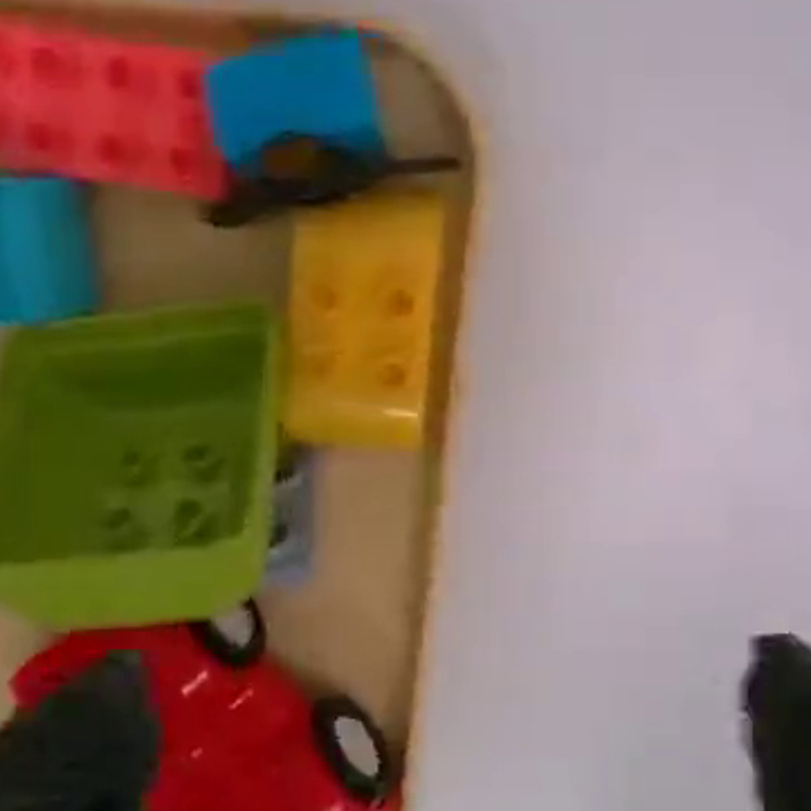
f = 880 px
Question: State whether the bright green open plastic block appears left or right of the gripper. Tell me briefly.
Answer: The bright green open plastic block? left.

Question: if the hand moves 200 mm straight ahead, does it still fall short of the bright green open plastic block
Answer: No

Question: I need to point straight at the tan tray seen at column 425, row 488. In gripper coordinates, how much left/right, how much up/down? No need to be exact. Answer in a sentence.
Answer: The gripper should go 6 mm to the left and 50 mm down.

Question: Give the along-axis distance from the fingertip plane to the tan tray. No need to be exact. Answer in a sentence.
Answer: That'd be 113 mm.

